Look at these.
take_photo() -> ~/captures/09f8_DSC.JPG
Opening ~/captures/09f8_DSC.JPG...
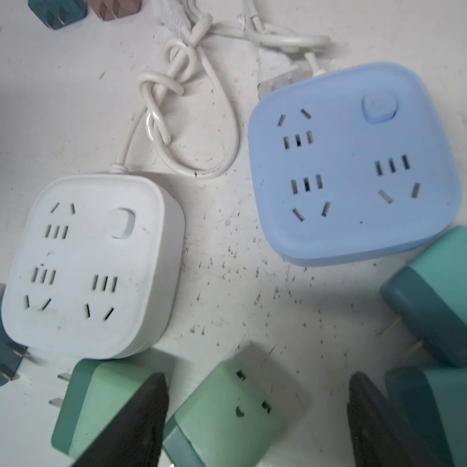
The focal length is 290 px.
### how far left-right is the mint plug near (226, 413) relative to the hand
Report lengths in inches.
0.5in left

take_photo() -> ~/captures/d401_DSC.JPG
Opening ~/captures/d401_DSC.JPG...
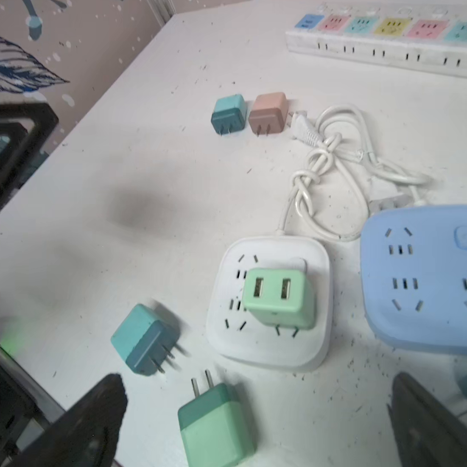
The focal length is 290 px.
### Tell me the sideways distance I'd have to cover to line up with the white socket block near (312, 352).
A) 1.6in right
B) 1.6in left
A

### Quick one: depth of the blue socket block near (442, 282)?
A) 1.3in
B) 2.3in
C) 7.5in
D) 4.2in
C

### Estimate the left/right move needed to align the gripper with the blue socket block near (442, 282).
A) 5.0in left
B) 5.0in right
B

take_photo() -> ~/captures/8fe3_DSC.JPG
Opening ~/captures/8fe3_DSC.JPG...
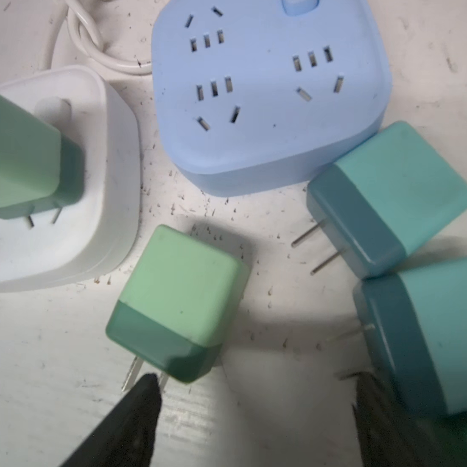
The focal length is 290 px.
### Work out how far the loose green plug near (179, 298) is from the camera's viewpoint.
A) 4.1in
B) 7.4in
A

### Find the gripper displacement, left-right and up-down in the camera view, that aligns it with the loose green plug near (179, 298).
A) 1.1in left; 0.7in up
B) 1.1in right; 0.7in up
A

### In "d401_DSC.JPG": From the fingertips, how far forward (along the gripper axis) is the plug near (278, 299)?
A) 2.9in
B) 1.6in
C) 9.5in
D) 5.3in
A

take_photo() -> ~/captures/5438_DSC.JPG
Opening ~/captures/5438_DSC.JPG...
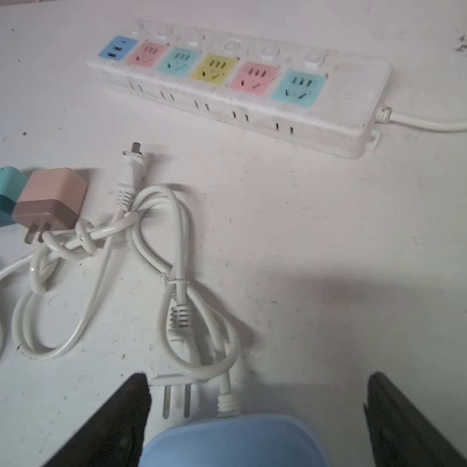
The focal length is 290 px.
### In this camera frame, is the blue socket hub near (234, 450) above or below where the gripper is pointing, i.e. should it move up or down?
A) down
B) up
A

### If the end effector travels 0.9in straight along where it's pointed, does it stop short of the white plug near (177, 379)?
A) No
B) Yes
B

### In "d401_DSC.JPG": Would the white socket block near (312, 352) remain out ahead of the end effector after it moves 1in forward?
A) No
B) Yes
B

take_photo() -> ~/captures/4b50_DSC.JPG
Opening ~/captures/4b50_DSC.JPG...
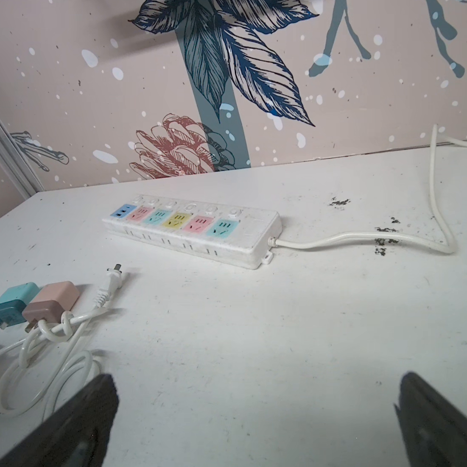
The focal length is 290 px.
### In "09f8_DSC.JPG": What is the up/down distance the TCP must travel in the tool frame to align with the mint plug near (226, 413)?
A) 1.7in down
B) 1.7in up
A

